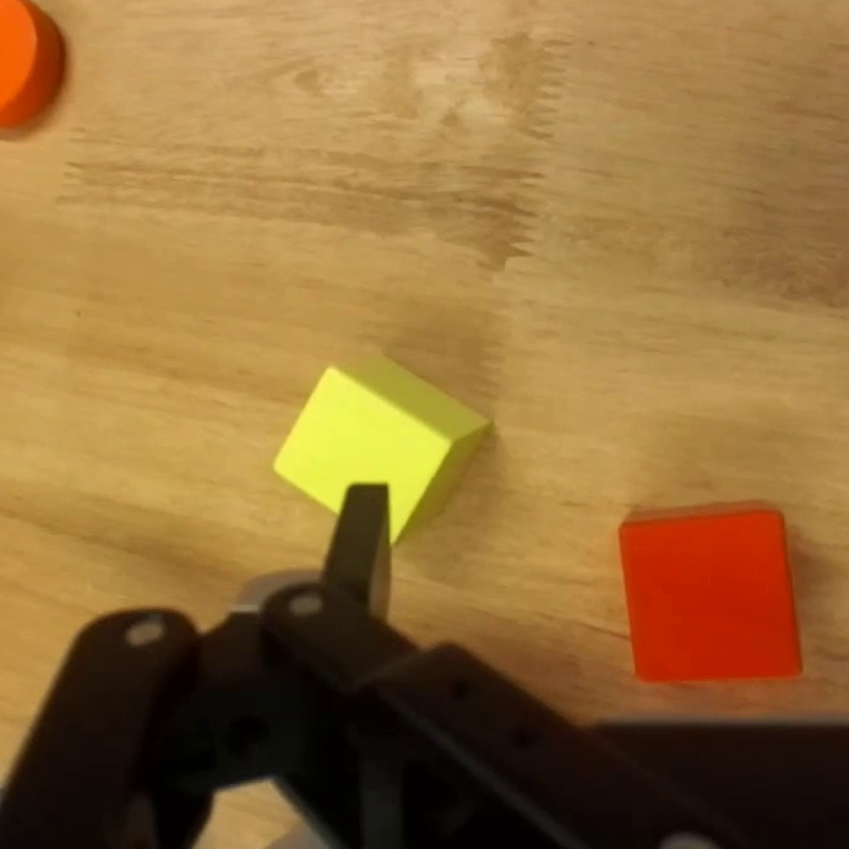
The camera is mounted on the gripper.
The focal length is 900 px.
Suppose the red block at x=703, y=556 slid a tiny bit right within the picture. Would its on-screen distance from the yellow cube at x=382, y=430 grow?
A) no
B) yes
B)
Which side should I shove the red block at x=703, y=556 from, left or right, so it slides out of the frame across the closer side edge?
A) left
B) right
A)
